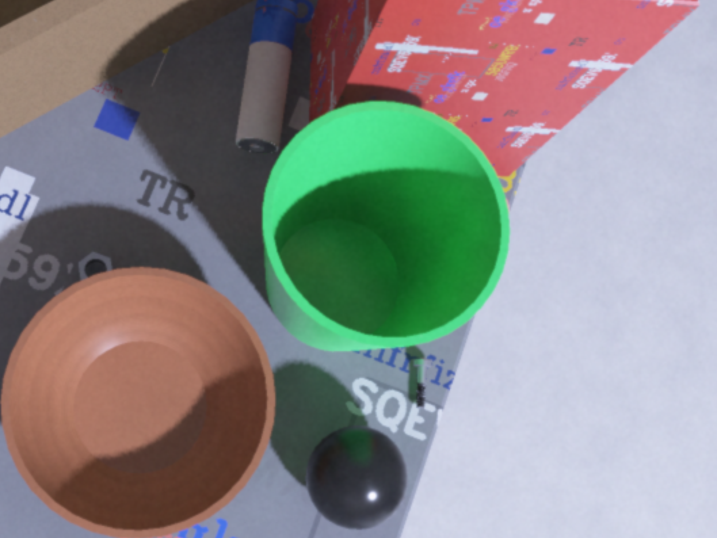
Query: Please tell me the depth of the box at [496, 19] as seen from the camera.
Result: ~33.7 cm
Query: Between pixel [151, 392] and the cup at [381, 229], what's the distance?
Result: ~11.6 cm
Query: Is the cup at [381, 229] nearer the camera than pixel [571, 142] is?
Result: Yes
